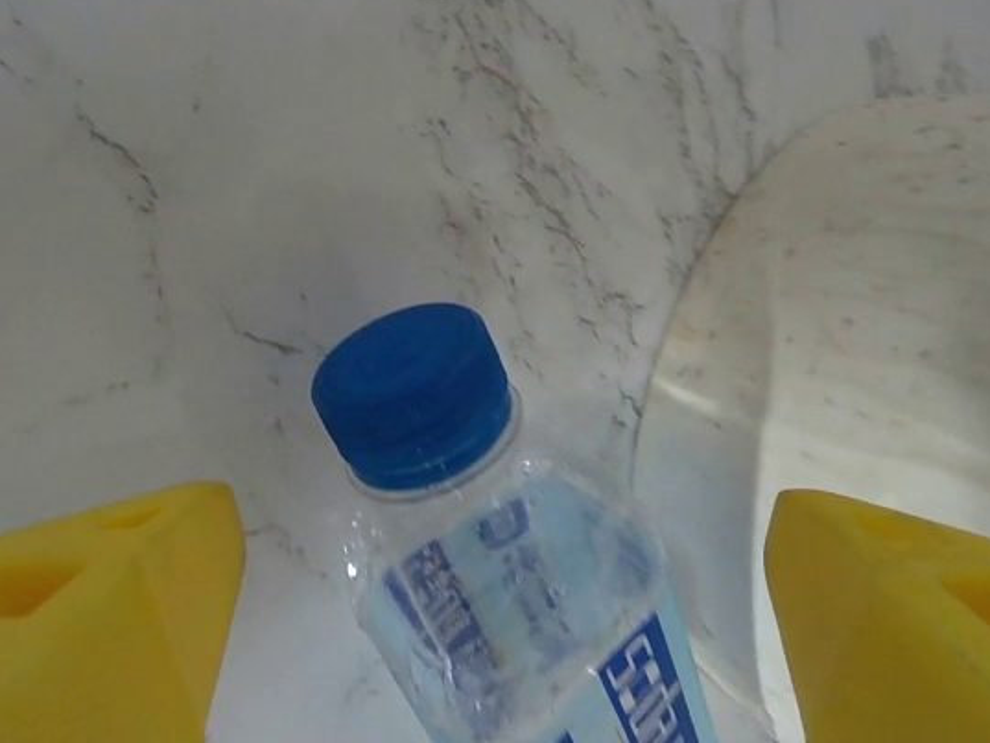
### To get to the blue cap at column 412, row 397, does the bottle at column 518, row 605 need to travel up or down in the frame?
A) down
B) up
B

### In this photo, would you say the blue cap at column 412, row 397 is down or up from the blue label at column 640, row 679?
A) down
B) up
B

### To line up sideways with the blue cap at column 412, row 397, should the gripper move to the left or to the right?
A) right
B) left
B

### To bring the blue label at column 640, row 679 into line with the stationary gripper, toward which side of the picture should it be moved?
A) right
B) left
B

